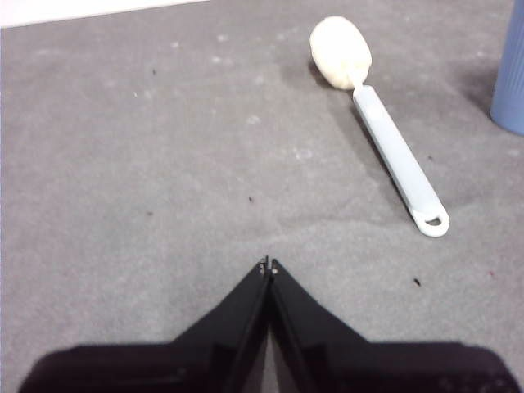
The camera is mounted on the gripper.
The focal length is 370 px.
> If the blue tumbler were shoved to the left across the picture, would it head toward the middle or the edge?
the middle
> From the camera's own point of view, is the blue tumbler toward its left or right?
right
